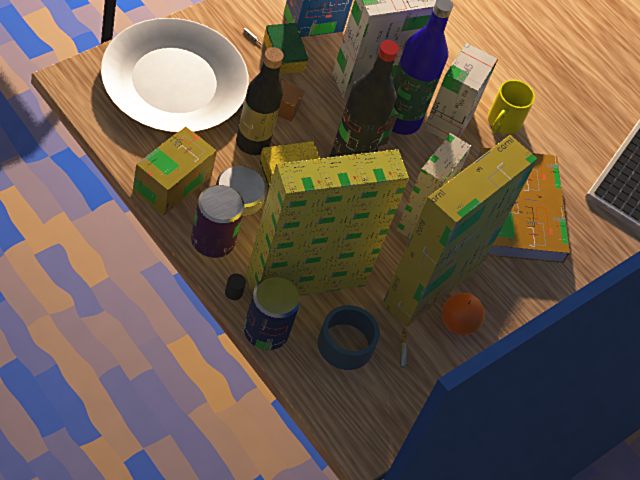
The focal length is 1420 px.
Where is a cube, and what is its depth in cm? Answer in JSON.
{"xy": [290, 101], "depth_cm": 248.4}
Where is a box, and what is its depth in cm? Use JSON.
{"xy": [458, 229], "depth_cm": 211.1}
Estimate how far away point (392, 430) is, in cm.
221.2
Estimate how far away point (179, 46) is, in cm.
255.5
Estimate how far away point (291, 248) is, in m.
2.18
